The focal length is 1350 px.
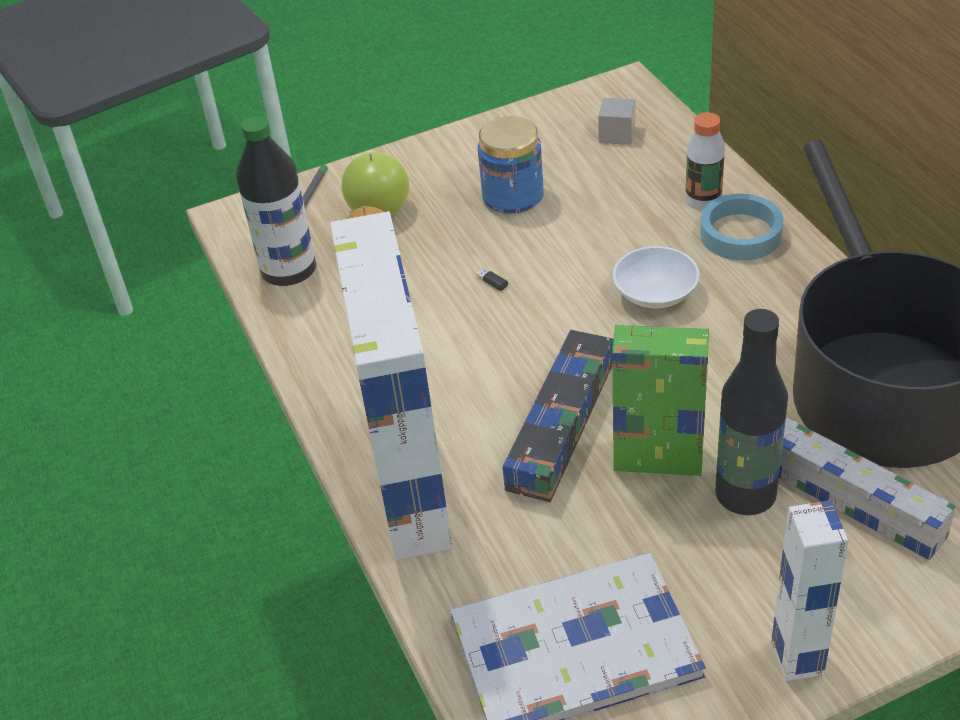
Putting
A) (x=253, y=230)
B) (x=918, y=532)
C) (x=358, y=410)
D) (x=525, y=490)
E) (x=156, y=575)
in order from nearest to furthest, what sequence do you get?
(x=918, y=532) → (x=525, y=490) → (x=358, y=410) → (x=253, y=230) → (x=156, y=575)

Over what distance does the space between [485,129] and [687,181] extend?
9.97 inches

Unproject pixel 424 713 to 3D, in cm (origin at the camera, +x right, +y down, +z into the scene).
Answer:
(-7.9, 50.2, 192.2)

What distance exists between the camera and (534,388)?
1462mm

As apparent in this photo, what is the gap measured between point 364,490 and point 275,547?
0.824 meters

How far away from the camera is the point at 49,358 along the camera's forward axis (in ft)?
8.260

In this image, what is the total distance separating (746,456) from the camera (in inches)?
49.52

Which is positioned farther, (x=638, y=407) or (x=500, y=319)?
(x=500, y=319)

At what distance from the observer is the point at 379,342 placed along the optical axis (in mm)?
1142

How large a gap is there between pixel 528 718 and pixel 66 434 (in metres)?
1.446

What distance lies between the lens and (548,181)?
1722 millimetres

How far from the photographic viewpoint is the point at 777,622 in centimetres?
117.7

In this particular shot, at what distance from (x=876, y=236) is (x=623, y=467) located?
0.586 meters

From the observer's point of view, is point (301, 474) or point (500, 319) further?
point (301, 474)

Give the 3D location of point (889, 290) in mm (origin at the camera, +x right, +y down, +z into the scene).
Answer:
(434, -74, 1434)

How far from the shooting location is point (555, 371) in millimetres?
1423

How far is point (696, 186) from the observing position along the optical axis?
5.359 feet
